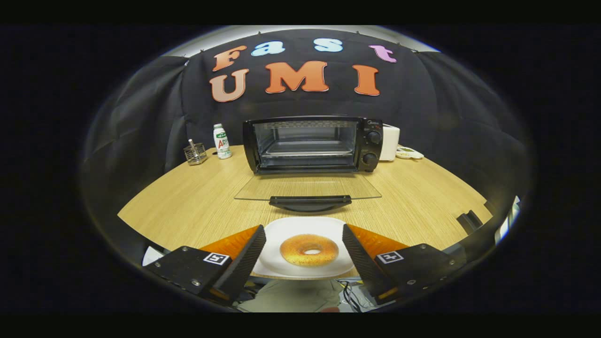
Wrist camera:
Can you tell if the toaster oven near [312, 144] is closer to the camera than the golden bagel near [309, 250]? No.
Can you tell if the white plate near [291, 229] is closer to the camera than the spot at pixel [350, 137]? Yes.
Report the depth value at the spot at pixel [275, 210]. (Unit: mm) Roughly 303 millimeters from the viewpoint.
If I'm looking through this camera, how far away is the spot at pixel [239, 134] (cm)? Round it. I'd say 95 centimeters.
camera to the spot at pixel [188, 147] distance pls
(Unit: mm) Estimated at 545 millimeters.
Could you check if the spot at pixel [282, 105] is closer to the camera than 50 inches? Yes.
